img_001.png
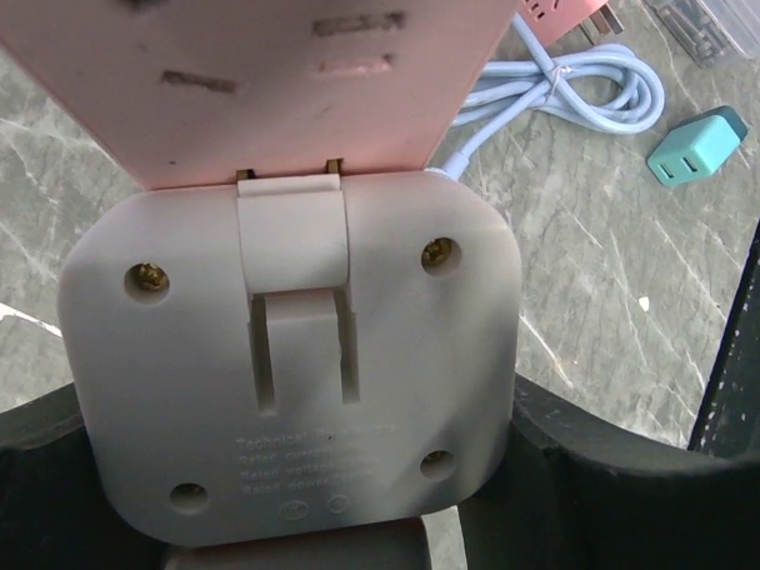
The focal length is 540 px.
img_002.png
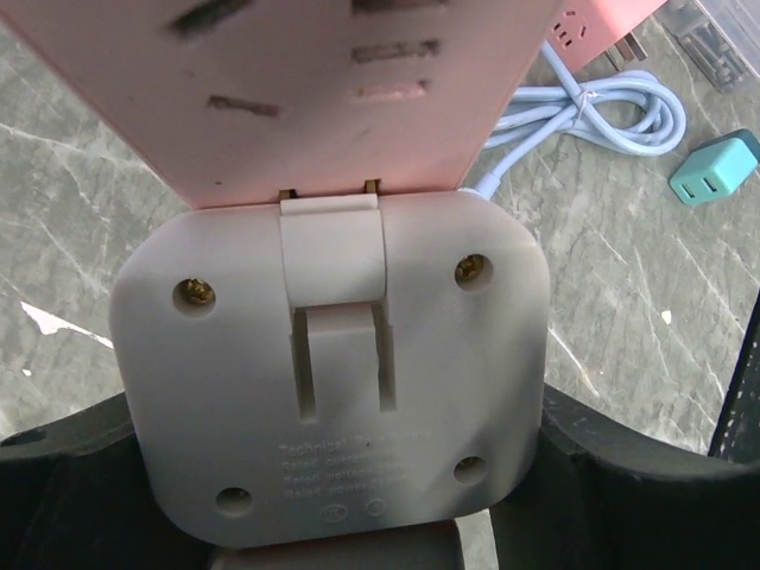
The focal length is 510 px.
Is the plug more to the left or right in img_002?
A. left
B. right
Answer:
B
